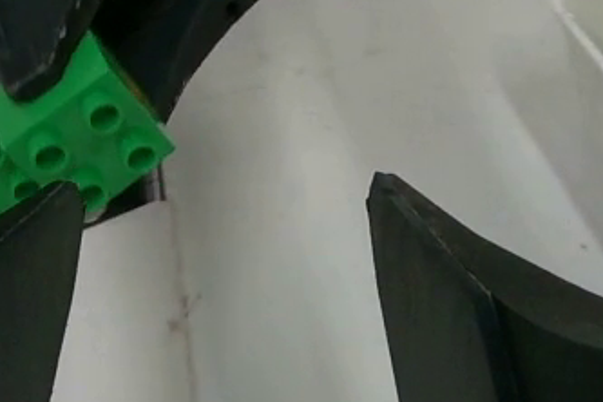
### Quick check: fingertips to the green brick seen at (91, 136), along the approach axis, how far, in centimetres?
Close to 2.6 centimetres.

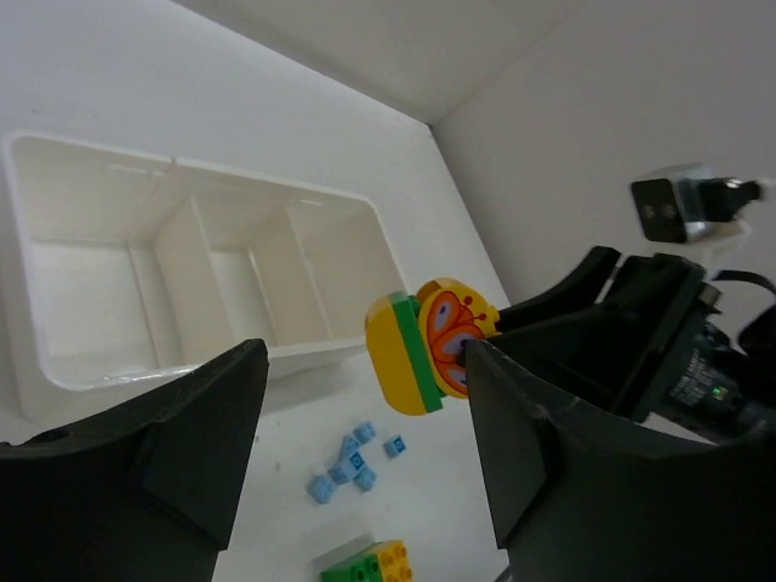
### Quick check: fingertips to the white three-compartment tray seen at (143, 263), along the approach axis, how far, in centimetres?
Close to 16.2 centimetres.

